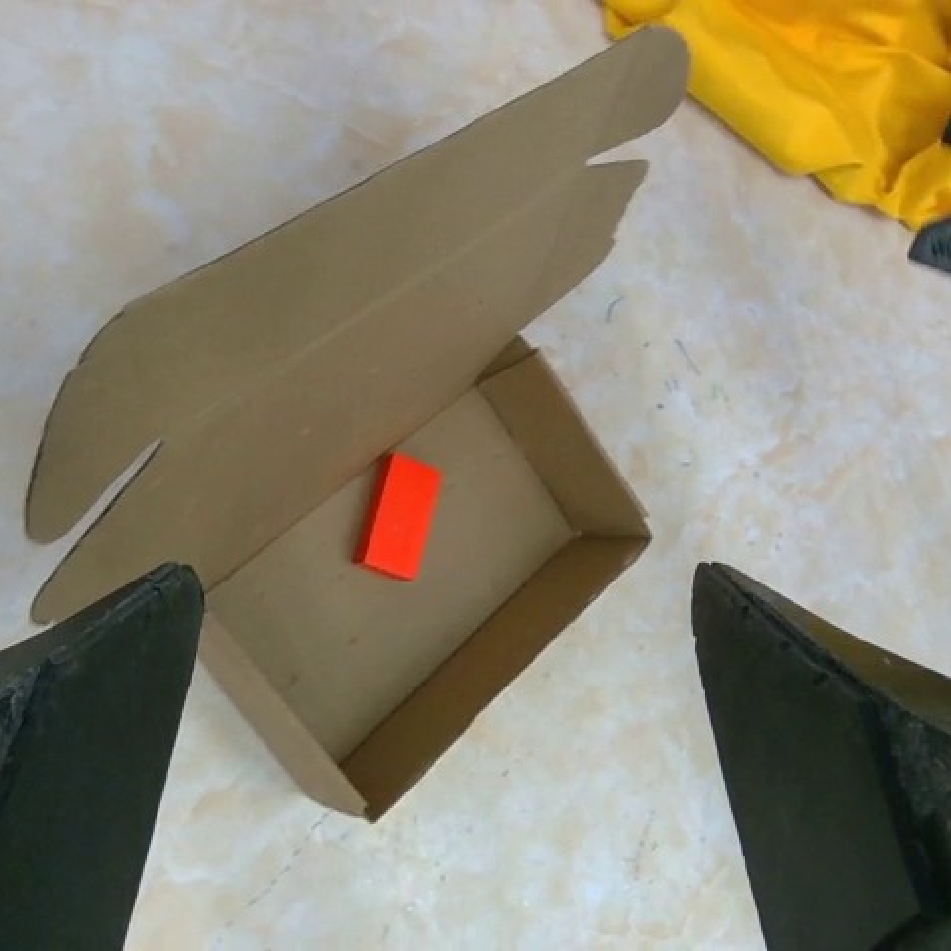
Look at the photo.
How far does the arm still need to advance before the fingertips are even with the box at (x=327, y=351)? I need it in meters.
Roughly 0.097 m ahead of the tips.

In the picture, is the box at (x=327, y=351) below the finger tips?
No.

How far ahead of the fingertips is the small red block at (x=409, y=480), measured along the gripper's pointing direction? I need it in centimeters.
Around 15.4 cm to go.

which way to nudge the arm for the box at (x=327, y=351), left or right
Left, that's it.

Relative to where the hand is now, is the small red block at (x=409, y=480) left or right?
Confirmed: left.

